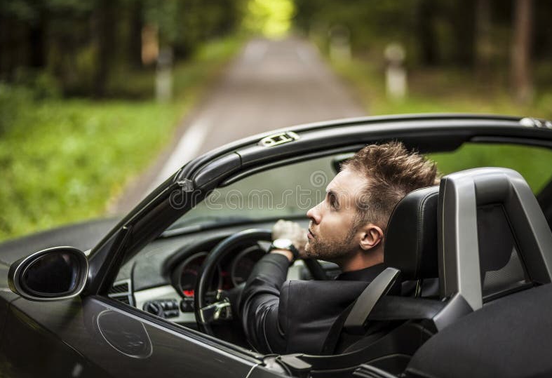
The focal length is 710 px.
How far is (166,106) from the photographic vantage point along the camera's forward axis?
1822cm

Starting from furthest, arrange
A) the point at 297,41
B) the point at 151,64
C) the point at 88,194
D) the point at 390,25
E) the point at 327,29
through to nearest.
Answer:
the point at 297,41
the point at 327,29
the point at 151,64
the point at 390,25
the point at 88,194

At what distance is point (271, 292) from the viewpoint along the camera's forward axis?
2.50 meters

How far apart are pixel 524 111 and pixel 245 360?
1654 cm

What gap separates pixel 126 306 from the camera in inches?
98.2

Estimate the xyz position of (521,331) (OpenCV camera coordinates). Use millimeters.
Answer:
(592, 343, 1722)

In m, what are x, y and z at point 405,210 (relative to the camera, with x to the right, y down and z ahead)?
(0.37, 0.06, 2.06)

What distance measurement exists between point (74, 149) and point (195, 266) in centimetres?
966

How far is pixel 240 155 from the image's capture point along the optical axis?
237 cm

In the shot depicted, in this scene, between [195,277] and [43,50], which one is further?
[43,50]

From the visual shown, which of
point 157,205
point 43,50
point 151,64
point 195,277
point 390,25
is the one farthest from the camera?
point 151,64

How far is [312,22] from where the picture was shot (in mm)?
60699

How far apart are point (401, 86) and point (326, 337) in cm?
1768

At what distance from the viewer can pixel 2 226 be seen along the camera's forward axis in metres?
7.77

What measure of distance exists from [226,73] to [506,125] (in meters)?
26.8

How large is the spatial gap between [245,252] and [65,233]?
1132 mm

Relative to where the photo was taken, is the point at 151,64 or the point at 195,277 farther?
the point at 151,64

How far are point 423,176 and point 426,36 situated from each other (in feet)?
93.4

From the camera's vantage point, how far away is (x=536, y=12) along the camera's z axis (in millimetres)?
28050

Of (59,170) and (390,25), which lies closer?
(59,170)

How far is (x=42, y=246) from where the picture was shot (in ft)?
11.2

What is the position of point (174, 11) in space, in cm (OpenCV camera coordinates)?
(-279, -486, 1956)

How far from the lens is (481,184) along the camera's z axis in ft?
6.56
